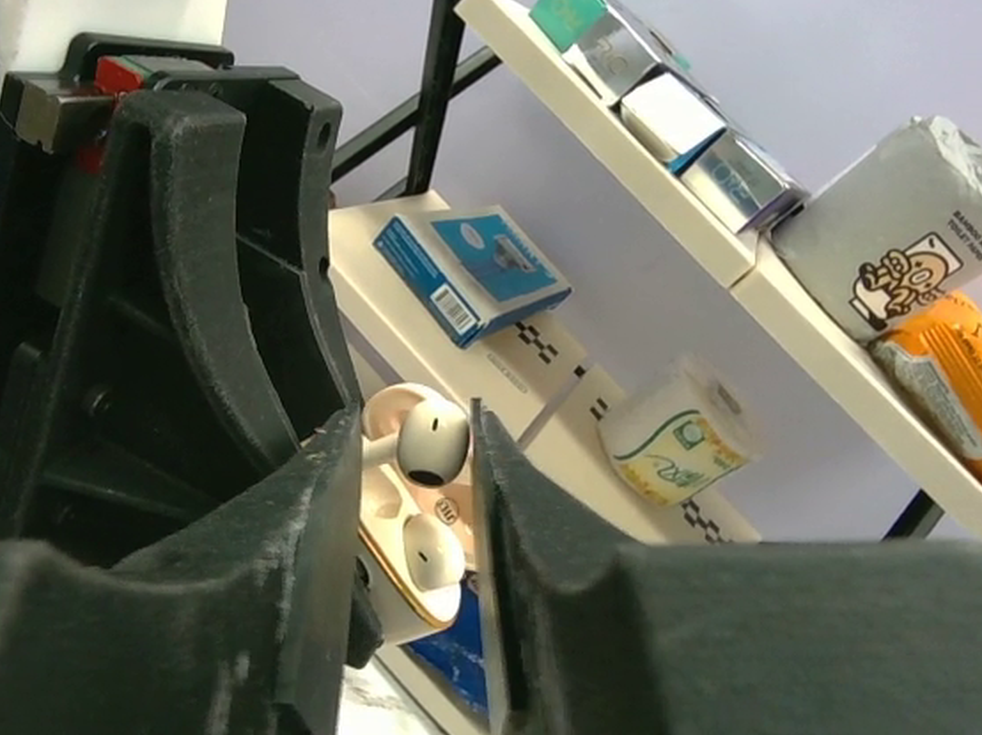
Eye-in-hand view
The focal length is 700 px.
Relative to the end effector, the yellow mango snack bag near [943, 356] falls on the right.
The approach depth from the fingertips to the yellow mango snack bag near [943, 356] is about 14.1 centimetres.
